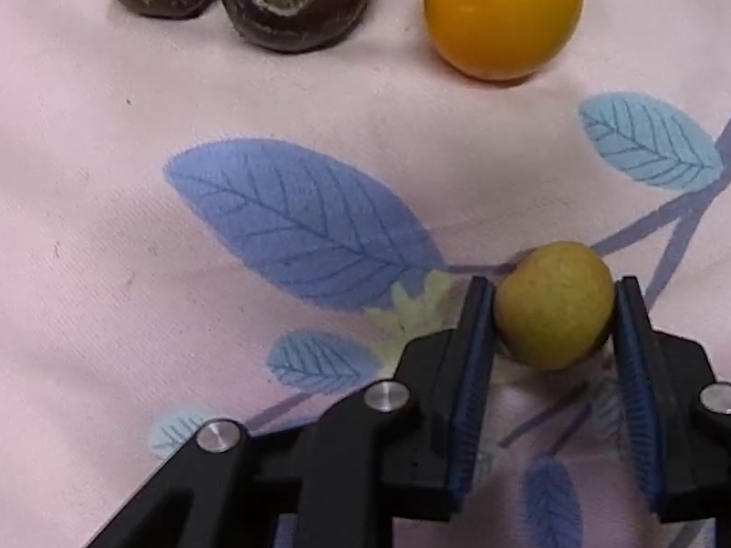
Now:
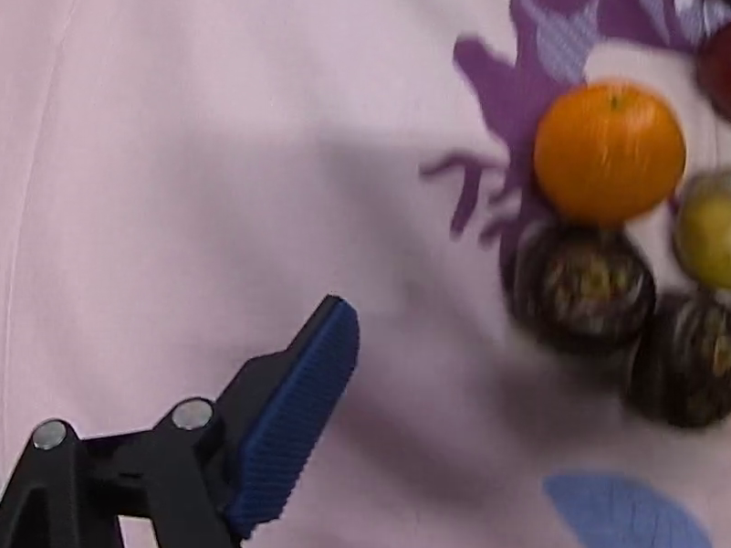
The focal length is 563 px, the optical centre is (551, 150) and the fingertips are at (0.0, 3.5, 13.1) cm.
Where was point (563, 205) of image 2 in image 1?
out of view
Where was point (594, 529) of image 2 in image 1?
[243, 225]
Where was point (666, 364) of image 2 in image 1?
out of view
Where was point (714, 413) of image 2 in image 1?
[315, 5]
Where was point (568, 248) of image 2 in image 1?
out of view
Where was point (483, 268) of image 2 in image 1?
out of view
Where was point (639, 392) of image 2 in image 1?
[235, 19]
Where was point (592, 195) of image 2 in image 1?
out of view
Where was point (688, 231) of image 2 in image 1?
out of view
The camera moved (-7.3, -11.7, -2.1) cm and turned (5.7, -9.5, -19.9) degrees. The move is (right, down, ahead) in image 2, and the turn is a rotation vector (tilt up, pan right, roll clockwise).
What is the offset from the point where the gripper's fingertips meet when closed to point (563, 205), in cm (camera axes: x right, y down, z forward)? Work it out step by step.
In image 1: out of view, so can't triangulate
Estimated depth ≈ 16.5 cm
Right of the camera = (x − centre x) × depth ÷ focal length = (563 − 551) × 16.5 ÷ 563 = 0.4 cm
Down from the camera = (y − centre y) × depth ÷ focal length = (205 − 150) × 16.5 ÷ 563 = 1.6 cm
Offset = (right, down, depth) − fingertips = (0.4, 1.6, 16.5) − (0.0, 3.5, 13.1) = (0.4, -1.9, 3.4) cm
If I closed now, would that point be between the fingertips? no
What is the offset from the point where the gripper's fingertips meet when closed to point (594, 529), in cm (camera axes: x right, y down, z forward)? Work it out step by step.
In image 1: (243, 225)
Lens distortion: too large to triangulate
Estimated depth ≈ 15.1 cm
Right of the camera ≈ 1.4 cm
Down from the camera ≈ 12.2 cm
Offset = (right, down, depth) − fingertips = (1.4, 12.2, 15.1) − (0.0, 3.5, 13.1) = (1.4, 8.7, 2.0) cm
If I closed now, would that point be between the fingertips? no
